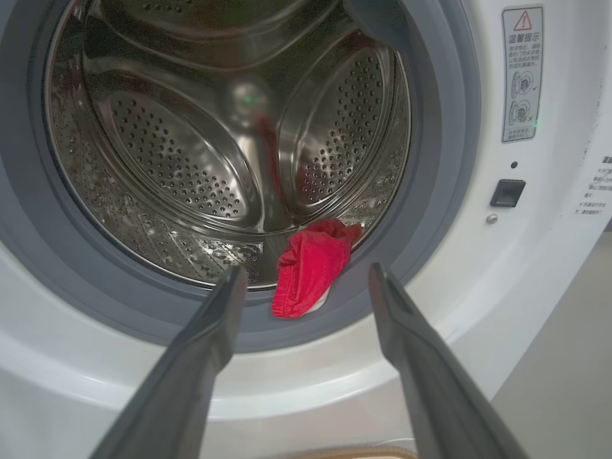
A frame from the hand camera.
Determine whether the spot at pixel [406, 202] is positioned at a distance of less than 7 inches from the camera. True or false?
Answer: False
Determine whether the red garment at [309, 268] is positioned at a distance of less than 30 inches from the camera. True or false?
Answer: True
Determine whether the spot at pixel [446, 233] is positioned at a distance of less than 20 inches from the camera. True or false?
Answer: True
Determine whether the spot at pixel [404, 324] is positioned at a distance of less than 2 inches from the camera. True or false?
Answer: False
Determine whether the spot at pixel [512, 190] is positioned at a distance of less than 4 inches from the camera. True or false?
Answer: False
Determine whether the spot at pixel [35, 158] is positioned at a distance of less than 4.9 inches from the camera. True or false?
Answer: False
